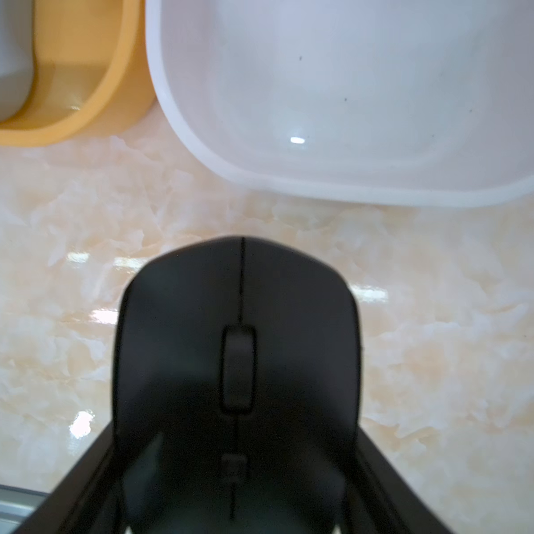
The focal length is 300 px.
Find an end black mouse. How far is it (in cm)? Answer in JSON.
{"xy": [236, 353], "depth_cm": 6.3}
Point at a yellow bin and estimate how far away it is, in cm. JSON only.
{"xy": [109, 71], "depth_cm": 10.6}
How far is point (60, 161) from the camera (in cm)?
18.3
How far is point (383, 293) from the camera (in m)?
0.180
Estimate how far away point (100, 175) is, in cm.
18.2
